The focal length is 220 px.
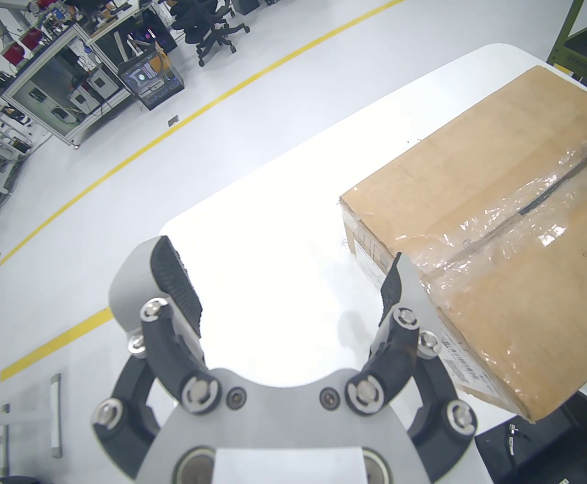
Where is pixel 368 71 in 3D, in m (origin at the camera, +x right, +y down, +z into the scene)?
(0.578, -1.225, 1.487)

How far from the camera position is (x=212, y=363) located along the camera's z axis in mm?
385

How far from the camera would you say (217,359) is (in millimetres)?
385

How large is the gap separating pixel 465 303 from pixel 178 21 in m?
3.39

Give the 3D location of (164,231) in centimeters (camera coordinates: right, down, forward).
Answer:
(-31.4, -3.5, 56.0)

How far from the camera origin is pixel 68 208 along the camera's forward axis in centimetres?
203.8

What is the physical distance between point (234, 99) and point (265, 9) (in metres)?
1.80

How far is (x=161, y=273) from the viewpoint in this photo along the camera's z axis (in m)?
0.09

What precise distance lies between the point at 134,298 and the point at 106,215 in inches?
89.02

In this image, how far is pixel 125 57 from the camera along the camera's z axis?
6.752 feet

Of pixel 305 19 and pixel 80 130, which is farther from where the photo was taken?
pixel 80 130

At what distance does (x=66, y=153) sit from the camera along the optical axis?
2631 mm

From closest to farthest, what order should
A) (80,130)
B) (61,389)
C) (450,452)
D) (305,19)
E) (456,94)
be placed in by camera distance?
(450,452) < (456,94) < (61,389) < (305,19) < (80,130)

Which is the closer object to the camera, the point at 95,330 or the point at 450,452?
the point at 450,452

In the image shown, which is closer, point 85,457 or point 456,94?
point 456,94

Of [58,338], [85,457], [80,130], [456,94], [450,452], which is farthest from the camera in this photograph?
[80,130]

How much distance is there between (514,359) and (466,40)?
218.9 cm

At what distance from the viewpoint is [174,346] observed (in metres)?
0.07

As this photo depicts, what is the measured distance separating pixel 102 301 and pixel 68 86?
108.20 inches

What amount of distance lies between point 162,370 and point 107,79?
11.383ft

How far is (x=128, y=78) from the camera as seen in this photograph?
2.05 m

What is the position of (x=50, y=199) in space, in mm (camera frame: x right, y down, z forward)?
(-2643, -515, 2269)

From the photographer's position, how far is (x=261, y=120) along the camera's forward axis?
1.63m
